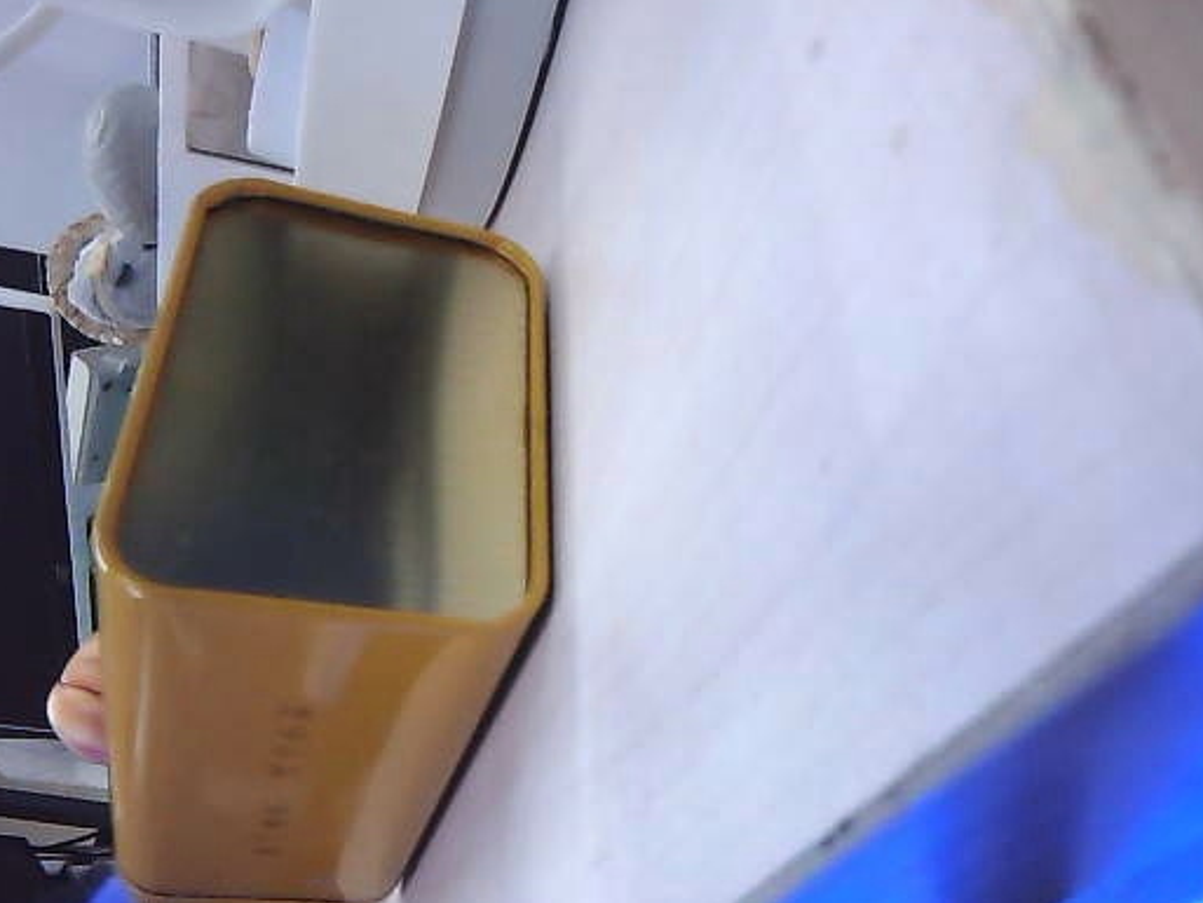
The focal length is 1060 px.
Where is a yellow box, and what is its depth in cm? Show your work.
Pixel: (322, 526)
Opposite edges: (97, 519), (534, 619)
Size in the image = sqrt((534 - 97)**2 + (619 - 519)**2) = 448 px
Actual size ~ 5.8 cm
Distance from the camera = focal length * actual size / size in the image = 1060 * 5.8 / 448 = 13.7 cm
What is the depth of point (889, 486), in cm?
7.2
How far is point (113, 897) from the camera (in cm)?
9.1
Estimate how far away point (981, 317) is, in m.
0.065
